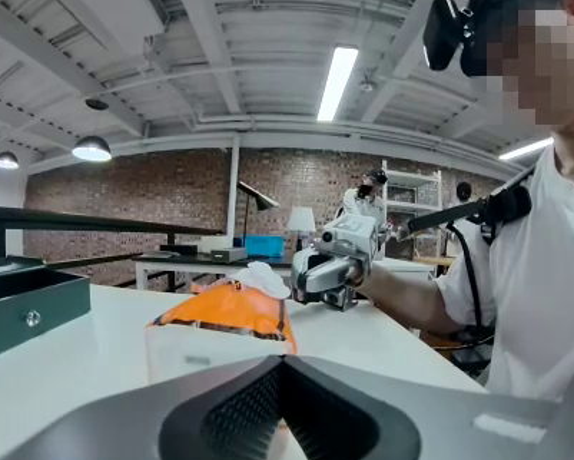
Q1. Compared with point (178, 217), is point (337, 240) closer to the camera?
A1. Yep.

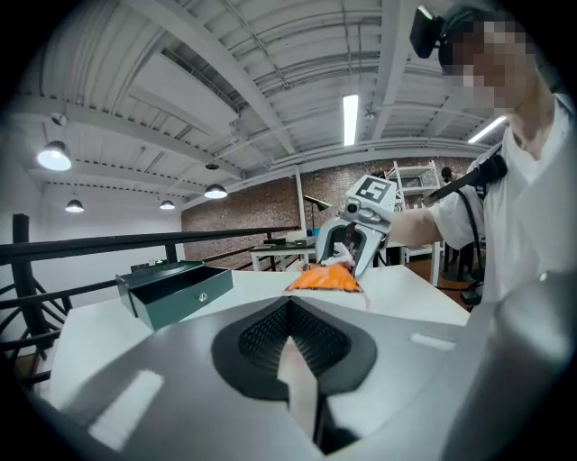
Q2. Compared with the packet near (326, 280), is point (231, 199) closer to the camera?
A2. Nope.

